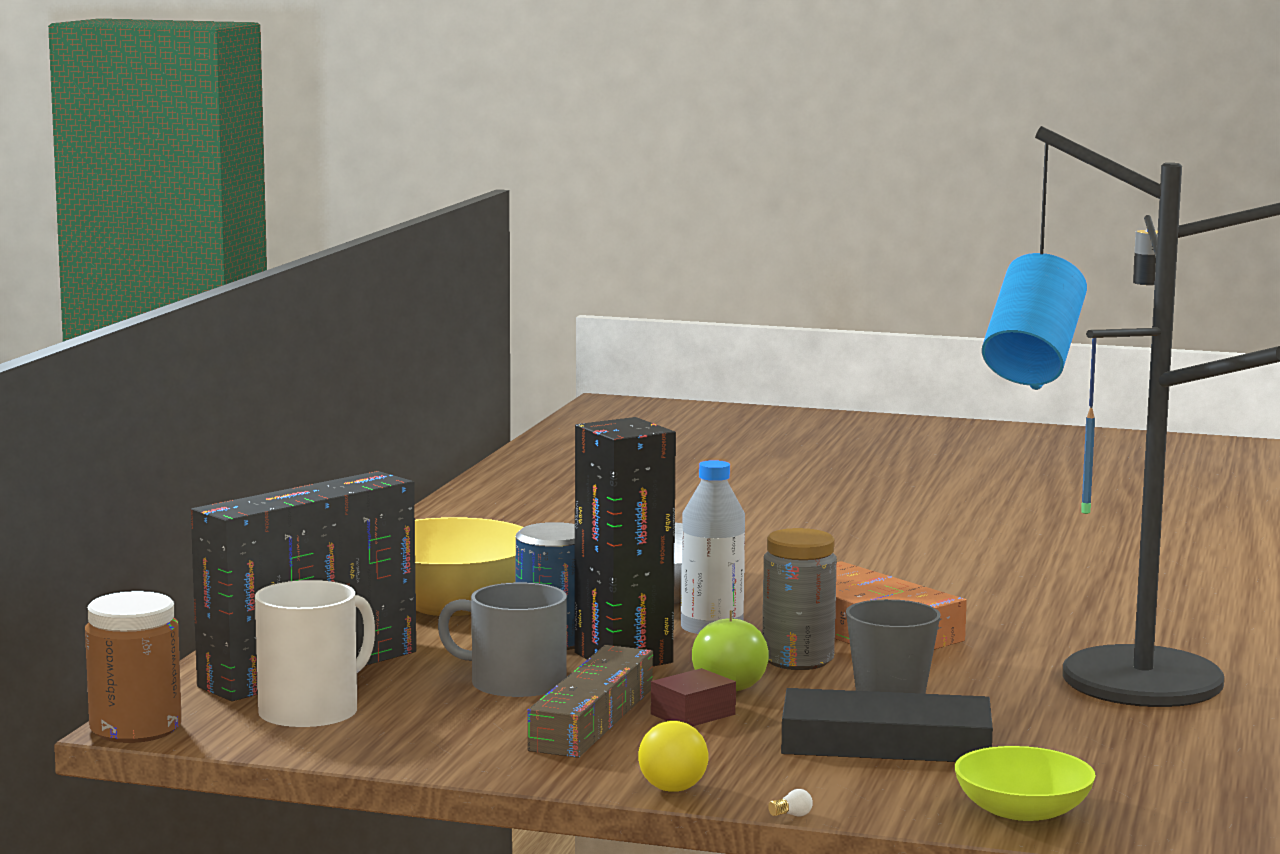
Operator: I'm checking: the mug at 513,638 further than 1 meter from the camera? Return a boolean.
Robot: true
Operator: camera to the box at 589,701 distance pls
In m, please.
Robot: 2.04 meters
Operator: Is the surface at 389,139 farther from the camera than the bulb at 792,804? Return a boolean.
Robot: true
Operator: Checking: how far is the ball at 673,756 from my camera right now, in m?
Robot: 1.91 meters
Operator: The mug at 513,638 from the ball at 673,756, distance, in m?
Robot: 0.29 meters
